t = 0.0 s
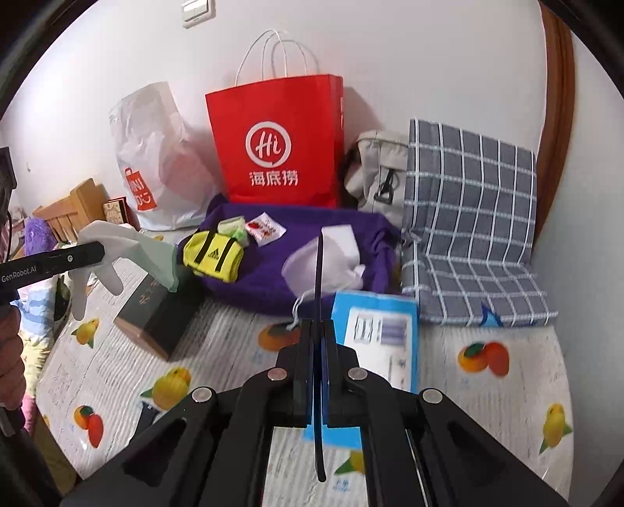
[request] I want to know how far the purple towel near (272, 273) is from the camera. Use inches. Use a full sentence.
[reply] From the viewpoint of this photo, the purple towel near (272, 273) is 14.1 inches away.
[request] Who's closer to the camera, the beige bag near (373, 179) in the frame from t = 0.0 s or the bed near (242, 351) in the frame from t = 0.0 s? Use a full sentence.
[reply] Of the beige bag near (373, 179) in the frame from t = 0.0 s and the bed near (242, 351) in the frame from t = 0.0 s, nearest the camera position is the bed.
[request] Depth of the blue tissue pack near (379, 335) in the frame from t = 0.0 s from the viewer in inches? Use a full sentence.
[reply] Looking through the camera, the blue tissue pack near (379, 335) in the frame from t = 0.0 s is about 8.4 inches away.
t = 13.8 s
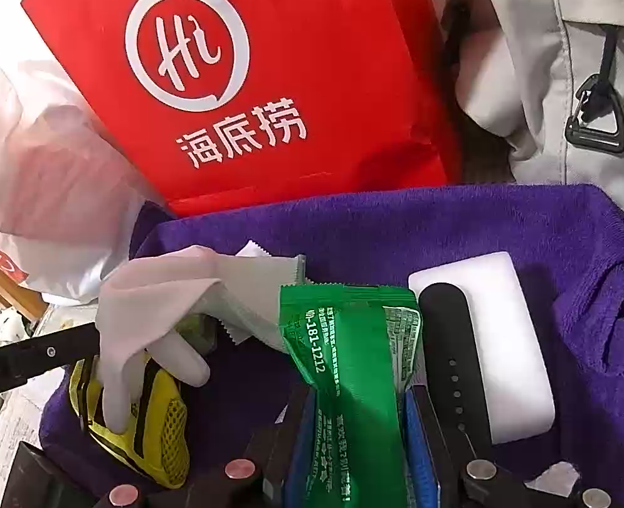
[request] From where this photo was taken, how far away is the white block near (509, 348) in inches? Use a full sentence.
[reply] The picture puts the white block near (509, 348) at a depth of 5.1 inches.
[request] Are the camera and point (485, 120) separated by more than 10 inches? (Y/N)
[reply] N
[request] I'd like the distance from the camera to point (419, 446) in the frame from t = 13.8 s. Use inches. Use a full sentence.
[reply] Point (419, 446) in the frame from t = 13.8 s sits 3.3 inches from the camera.
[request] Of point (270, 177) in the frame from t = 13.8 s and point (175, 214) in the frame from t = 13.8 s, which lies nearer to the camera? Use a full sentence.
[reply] Comparing how far point (270, 177) in the frame from t = 13.8 s and point (175, 214) in the frame from t = 13.8 s are from the camera, the nearer is point (270, 177) in the frame from t = 13.8 s.
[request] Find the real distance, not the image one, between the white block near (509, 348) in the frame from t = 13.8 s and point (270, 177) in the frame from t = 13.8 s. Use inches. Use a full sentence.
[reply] Measured in 3D, the distance from the white block near (509, 348) in the frame from t = 13.8 s to point (270, 177) in the frame from t = 13.8 s is 6.9 inches.
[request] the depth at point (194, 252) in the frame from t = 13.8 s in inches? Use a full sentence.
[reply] The camera depth at point (194, 252) in the frame from t = 13.8 s is 8.7 inches.
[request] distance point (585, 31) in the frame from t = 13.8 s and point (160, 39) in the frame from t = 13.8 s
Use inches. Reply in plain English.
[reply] Straight-line distance, point (585, 31) in the frame from t = 13.8 s to point (160, 39) in the frame from t = 13.8 s: 8.6 inches.
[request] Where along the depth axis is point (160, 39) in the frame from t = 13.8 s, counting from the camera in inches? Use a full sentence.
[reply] The distance from the camera to point (160, 39) in the frame from t = 13.8 s is 7.3 inches.
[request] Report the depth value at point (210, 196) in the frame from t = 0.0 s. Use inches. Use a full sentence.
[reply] The camera sees point (210, 196) in the frame from t = 0.0 s at a depth of 18.4 inches.
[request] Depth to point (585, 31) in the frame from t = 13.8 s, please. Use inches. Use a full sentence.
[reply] The distance between the lens and point (585, 31) in the frame from t = 13.8 s is 4.8 inches.
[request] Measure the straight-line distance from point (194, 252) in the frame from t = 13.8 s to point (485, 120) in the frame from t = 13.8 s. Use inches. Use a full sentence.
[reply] The segment joining point (194, 252) in the frame from t = 13.8 s and point (485, 120) in the frame from t = 13.8 s has a length of 7.1 inches.
